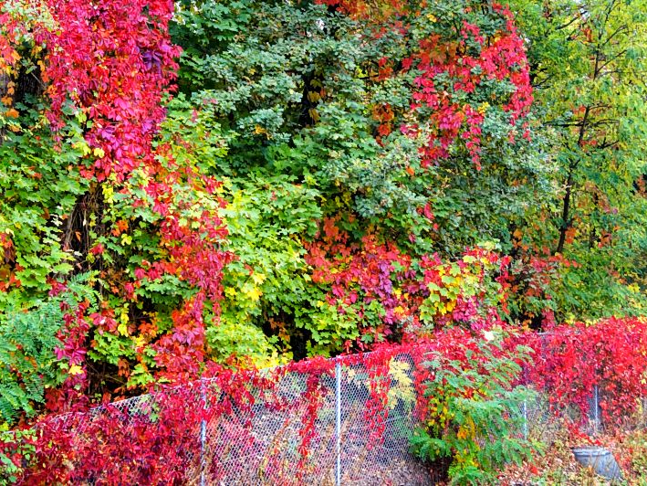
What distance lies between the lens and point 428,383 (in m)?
7.87

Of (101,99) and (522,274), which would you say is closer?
(101,99)

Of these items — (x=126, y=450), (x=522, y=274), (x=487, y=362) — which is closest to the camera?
(x=126, y=450)

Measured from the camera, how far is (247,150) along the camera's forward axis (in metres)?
10.0

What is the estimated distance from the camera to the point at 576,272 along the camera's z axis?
14.7 m

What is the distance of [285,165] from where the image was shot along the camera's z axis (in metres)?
9.65

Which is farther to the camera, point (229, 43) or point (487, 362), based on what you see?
point (229, 43)

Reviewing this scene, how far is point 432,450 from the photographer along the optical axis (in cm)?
762

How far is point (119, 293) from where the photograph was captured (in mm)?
7223

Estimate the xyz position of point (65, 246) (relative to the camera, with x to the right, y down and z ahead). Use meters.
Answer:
(-2.78, 0.03, 6.92)

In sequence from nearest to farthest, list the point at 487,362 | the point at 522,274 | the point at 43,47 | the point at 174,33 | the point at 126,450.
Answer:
the point at 126,450
the point at 43,47
the point at 487,362
the point at 174,33
the point at 522,274

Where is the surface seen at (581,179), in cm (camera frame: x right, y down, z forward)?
(584, -143, 1461)

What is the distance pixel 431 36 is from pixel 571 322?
241 inches

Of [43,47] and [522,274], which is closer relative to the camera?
[43,47]

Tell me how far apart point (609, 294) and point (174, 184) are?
11.1 metres

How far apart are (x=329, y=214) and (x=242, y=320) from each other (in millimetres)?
2858

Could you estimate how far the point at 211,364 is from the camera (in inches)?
268

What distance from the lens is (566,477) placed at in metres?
8.26

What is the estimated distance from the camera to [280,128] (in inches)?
405

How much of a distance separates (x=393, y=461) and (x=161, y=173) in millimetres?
4348

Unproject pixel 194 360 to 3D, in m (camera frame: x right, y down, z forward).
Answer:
(-1.39, 1.27, 6.96)

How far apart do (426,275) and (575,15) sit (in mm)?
8451

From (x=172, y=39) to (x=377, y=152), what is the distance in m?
3.56
